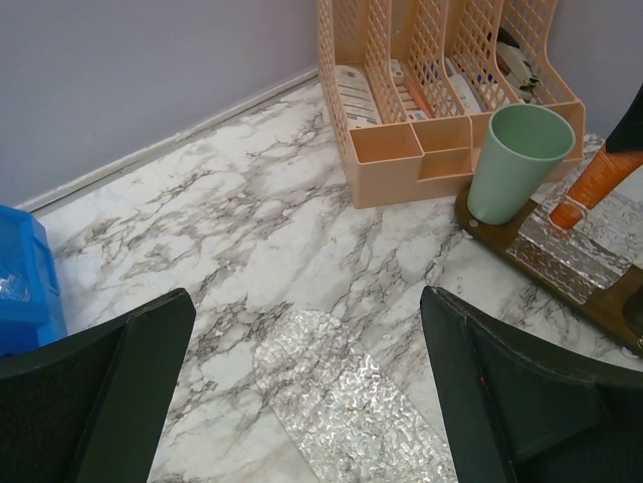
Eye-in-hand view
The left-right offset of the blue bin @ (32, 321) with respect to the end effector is 11 inches to the left.
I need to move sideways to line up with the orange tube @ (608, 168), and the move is 11 inches to the right.
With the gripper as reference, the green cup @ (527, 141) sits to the right.
